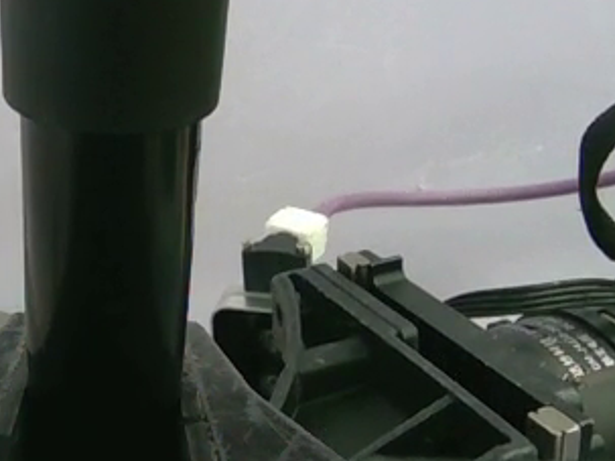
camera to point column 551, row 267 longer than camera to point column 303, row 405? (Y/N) Y
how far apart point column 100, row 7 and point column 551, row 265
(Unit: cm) approx. 67.0 centimetres
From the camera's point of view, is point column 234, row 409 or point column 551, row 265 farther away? point column 551, row 265
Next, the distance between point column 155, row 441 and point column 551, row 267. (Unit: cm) approx. 64.8 centimetres
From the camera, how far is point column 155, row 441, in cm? approx. 10.1 centimetres
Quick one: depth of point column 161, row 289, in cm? approx. 9.5 centimetres
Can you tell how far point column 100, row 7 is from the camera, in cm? approx. 7.8 centimetres
